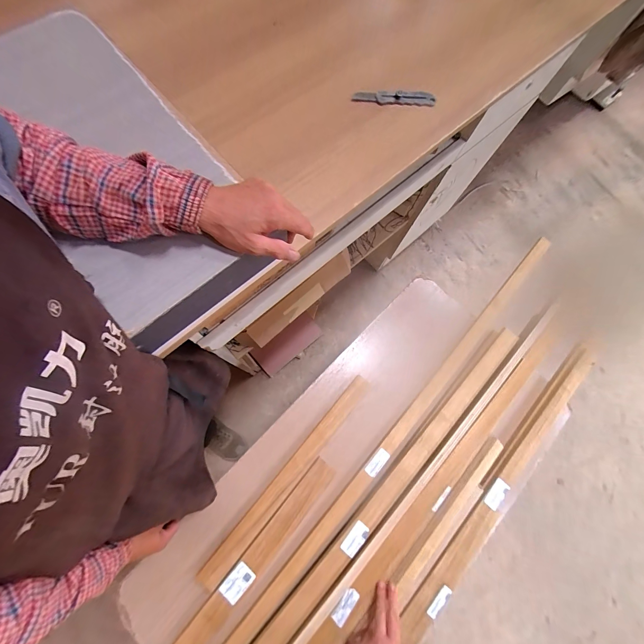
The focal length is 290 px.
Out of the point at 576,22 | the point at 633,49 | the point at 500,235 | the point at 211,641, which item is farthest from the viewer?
the point at 500,235

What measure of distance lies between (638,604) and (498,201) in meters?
1.644

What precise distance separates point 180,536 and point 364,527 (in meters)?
0.361

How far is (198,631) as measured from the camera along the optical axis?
0.527 m

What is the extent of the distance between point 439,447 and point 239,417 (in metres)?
0.806

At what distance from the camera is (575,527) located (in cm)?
108.4

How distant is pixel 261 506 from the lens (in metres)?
0.597

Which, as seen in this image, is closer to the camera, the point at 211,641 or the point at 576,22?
the point at 211,641

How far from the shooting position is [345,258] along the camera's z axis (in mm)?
849

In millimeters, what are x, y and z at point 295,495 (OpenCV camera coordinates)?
(-55, 355, 605)

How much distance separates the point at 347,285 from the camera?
132.9cm

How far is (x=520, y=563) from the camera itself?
105.8 cm

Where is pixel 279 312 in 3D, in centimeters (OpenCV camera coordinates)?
(-11.6, -2.7, 81.3)

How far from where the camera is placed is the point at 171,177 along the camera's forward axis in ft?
1.072

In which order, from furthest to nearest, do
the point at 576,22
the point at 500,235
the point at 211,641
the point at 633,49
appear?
the point at 500,235 → the point at 633,49 → the point at 576,22 → the point at 211,641

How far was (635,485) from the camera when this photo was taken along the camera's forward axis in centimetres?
113.5

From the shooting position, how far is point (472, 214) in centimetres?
147.6

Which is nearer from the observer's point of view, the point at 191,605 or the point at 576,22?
the point at 191,605

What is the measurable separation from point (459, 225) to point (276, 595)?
1589 mm

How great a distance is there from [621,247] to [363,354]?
1.482 m

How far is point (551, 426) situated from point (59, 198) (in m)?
0.935

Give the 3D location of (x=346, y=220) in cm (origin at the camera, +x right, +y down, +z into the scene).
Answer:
(5.1, -20.8, 60.6)

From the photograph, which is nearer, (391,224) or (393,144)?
(393,144)
